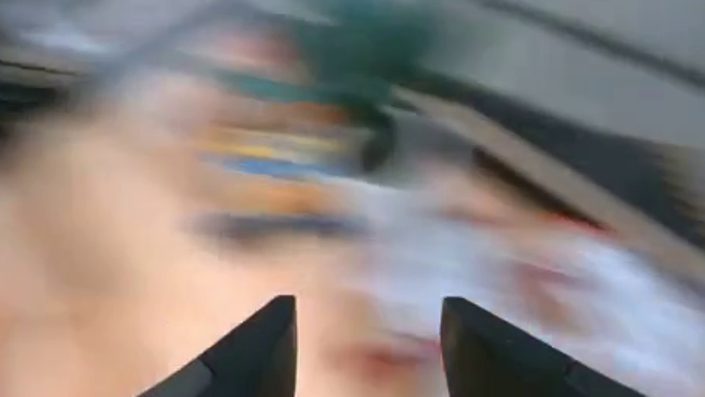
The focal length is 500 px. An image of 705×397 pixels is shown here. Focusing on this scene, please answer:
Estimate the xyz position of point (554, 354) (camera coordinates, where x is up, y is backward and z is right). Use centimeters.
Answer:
(-2.4, -7.8, 3.1)

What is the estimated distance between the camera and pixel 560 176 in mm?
455

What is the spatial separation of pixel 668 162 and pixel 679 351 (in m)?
0.203

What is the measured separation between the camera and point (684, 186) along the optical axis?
0.445 meters

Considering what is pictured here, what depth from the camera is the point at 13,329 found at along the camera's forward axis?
1.509ft

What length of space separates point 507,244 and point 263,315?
34.8 cm

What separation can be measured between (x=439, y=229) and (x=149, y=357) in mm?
275

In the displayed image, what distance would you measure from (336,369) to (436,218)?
159 millimetres

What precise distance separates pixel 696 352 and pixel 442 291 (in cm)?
16.6

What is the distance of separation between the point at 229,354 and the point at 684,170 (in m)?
0.498

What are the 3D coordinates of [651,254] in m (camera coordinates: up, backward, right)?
(-0.043, -0.392, 0.227)

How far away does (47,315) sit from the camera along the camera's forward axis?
46.6 cm

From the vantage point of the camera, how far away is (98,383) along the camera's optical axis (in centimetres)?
40.9

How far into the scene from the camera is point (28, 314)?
0.471 metres

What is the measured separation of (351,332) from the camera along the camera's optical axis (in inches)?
14.86

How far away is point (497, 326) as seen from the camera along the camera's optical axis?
89mm

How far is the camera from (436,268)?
0.403m

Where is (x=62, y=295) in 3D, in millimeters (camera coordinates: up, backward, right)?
(-97, -480, -291)
